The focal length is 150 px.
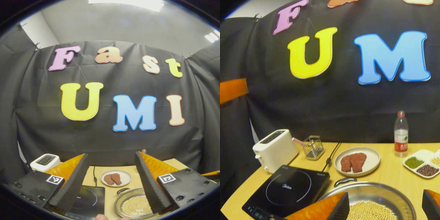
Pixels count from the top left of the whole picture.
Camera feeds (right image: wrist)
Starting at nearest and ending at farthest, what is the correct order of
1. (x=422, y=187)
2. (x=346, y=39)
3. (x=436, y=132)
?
(x=422, y=187) < (x=436, y=132) < (x=346, y=39)

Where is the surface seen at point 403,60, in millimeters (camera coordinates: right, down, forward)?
(308, -276, 576)

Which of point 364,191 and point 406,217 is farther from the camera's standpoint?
point 364,191

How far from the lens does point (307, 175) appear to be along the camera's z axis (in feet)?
1.64

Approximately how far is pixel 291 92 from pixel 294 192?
603 millimetres

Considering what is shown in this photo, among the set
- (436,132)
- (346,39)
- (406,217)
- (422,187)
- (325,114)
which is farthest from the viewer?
(325,114)

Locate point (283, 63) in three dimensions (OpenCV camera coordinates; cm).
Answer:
(-30.1, -31.3, 79.9)

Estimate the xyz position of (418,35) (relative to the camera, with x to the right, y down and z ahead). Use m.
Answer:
(0.355, -0.429, 0.510)

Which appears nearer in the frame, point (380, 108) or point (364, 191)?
point (364, 191)

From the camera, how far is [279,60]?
0.79 meters

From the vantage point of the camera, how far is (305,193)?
40.1 centimetres

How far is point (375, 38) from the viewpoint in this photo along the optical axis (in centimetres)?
60.9

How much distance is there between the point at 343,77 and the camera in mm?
728

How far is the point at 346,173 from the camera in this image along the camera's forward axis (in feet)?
1.67

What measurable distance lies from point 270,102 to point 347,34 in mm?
592

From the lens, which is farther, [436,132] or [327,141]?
[327,141]

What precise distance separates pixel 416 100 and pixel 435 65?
223 mm

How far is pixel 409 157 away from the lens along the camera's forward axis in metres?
0.51

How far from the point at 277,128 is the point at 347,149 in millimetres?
477

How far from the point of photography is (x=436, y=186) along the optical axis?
1.015 feet

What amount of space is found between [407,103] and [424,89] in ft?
0.38

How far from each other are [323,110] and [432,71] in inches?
23.90

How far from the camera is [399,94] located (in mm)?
619
